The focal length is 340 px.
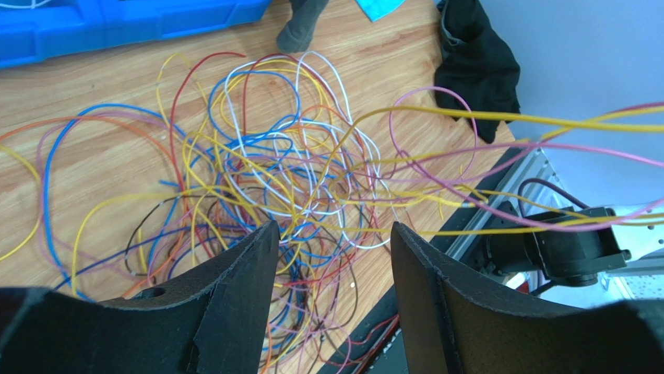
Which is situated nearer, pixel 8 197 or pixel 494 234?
pixel 8 197

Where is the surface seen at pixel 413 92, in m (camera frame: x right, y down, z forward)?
(0.121, -0.140, 0.499)

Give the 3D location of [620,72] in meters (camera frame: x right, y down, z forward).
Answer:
(0.457, -0.180, 0.526)

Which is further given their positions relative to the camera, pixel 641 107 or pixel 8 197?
pixel 641 107

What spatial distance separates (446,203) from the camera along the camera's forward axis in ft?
1.541

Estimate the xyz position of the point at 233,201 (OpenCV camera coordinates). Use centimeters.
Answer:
(-8.6, 1.3, 29.4)

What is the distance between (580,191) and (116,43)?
786 millimetres

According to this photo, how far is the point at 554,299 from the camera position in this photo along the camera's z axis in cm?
54.5

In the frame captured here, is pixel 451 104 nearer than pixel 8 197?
No

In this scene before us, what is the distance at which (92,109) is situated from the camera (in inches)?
10.62

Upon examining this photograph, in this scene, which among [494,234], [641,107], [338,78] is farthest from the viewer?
[641,107]

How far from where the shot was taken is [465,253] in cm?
45.7

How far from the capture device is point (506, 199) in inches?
21.87

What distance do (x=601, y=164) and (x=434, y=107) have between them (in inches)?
14.14

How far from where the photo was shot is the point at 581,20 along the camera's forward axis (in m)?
0.528

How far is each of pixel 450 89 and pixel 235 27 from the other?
338 millimetres

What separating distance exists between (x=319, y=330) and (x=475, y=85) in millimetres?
445

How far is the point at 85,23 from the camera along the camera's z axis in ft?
0.766

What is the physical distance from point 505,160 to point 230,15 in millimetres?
515

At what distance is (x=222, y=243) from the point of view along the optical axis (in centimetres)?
28.7

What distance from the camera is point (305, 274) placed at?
32.3 cm

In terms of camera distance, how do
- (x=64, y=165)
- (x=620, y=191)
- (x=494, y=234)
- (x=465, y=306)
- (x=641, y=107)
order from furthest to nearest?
(x=620, y=191), (x=641, y=107), (x=494, y=234), (x=64, y=165), (x=465, y=306)

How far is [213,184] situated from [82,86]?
0.126m
